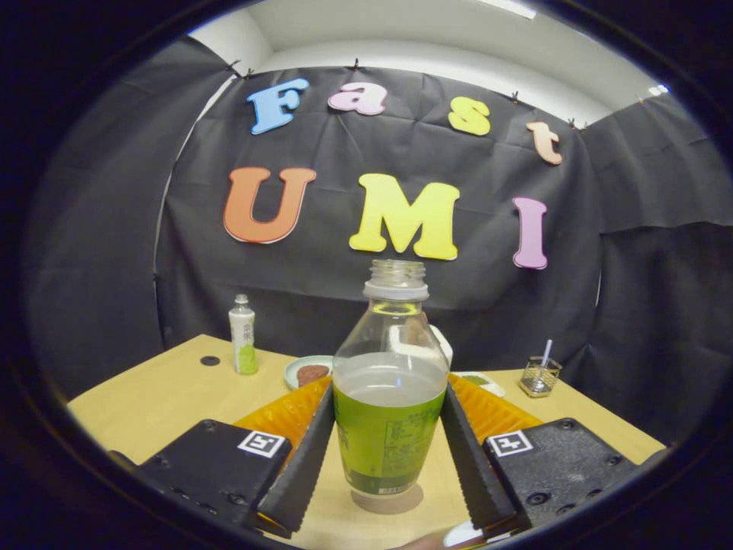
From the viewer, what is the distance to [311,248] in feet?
2.391

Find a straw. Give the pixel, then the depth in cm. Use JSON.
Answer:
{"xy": [547, 351], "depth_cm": 50.0}

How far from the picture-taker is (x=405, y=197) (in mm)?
747

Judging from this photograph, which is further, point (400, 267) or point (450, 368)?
point (450, 368)

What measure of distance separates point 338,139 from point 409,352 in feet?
2.874

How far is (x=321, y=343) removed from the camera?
28.42 inches

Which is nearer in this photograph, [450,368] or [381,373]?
[381,373]

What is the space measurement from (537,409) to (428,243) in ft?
2.068

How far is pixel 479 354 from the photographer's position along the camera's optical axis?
0.732m

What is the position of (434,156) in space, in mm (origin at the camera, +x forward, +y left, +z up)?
(752, -227, 486)

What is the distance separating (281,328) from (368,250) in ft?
1.266

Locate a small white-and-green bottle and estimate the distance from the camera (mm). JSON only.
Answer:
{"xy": [243, 336], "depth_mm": 483}

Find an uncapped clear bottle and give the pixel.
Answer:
[391, 398]

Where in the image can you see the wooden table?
[154,405]

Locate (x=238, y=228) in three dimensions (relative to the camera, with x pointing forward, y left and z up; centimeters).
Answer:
(71.5, 42.2, 17.6)

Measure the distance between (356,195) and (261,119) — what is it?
593mm

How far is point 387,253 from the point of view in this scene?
29.12 inches

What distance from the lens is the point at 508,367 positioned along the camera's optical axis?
0.731 m

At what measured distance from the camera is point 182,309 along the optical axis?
2.259 feet

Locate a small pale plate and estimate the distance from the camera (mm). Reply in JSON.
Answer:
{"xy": [292, 375], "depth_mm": 514}

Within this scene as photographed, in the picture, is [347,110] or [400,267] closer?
[400,267]

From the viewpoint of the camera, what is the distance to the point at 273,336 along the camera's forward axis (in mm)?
719
